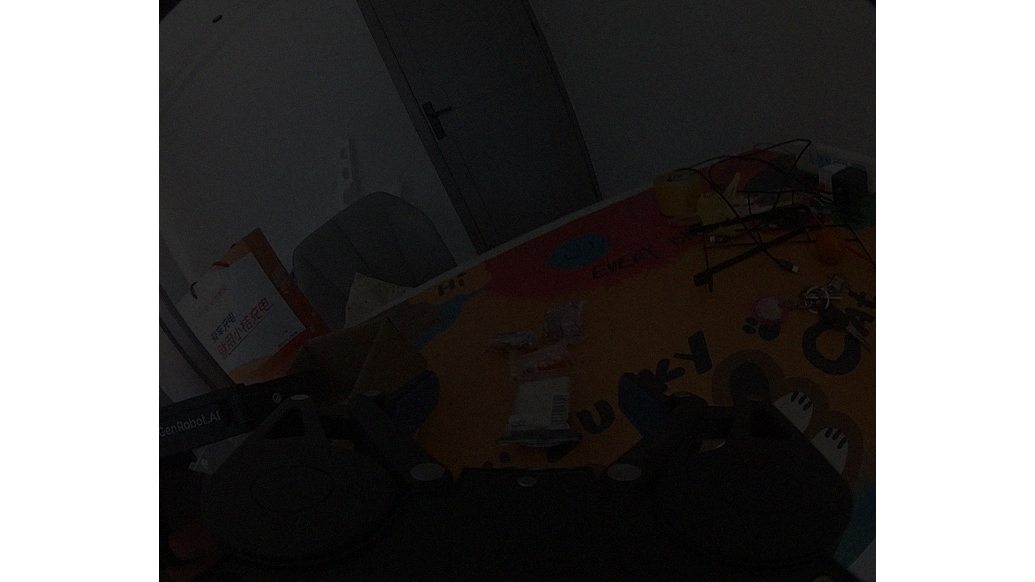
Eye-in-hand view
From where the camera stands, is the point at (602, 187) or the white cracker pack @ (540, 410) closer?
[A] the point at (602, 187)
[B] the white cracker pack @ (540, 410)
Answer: [B]
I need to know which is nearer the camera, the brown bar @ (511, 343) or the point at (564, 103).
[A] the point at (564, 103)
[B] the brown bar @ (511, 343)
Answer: [B]
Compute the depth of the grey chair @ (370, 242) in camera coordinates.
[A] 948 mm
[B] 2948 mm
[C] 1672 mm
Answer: [A]
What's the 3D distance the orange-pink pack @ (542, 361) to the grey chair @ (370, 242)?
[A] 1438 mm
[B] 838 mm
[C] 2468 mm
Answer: [B]
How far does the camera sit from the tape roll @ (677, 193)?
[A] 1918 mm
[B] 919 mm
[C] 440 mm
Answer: [C]
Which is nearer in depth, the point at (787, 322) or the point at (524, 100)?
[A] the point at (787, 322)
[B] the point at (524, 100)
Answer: [A]
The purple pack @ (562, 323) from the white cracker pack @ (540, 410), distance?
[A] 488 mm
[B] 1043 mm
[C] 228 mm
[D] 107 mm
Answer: [D]
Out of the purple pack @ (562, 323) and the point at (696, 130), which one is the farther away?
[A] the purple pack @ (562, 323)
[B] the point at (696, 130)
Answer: [B]
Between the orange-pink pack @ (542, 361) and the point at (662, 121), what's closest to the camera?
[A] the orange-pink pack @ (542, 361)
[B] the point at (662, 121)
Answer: [A]
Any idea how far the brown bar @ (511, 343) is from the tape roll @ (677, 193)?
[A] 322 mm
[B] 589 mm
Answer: [A]
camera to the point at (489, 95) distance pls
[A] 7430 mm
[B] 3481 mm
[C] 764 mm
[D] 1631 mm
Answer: [D]
